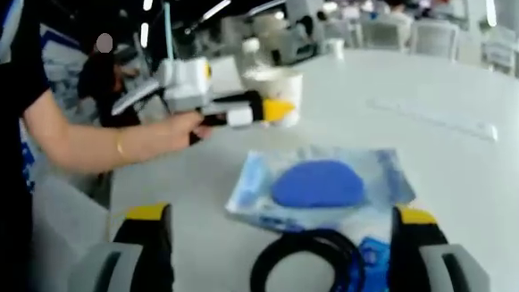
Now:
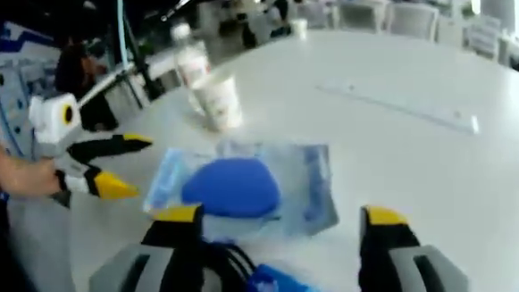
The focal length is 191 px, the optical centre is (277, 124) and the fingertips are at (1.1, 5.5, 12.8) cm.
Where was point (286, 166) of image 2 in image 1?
[365, 165]
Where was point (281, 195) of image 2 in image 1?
[366, 186]
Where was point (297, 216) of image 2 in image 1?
[383, 200]
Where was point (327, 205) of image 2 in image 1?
[406, 189]
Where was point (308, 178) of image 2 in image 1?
[385, 172]
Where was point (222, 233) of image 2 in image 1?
[321, 221]
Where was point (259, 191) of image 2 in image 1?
[348, 185]
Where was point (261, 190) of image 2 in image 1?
[349, 184]
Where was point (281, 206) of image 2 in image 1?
[368, 194]
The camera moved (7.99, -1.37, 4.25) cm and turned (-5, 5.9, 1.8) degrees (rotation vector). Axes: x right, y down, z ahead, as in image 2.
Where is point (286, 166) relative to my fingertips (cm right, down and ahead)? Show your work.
Same point in image 1: (365, 165)
Lens distortion: too large to triangulate
Estimated depth ≈ 19.4 cm
Right of the camera = (x - centre x) * depth / focal length = (286 - 277) * 19.4 / 191 = 0.9 cm
Down from the camera = (y - centre y) * depth / focal length = (166 - 124) * 19.4 / 191 = 4.3 cm
Offset = (right, down, depth) - fingertips = (0.9, 4.3, 19.4) - (1.1, 5.5, 12.8) = (-0.2, -1.2, 6.6) cm
If I closed now, would that point be between the fingertips? no
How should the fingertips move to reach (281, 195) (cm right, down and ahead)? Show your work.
Same point in image 1: (366, 186)
Lens distortion: too large to triangulate
Estimated depth ≈ 16.6 cm
Right of the camera ≈ 0.4 cm
Down from the camera ≈ 6.5 cm
Offset = (right, down, depth) - fingertips = (0.4, 6.5, 16.6) - (1.1, 5.5, 12.8) = (-0.7, 1.0, 3.8) cm
If I closed now, would that point be between the fingertips? no
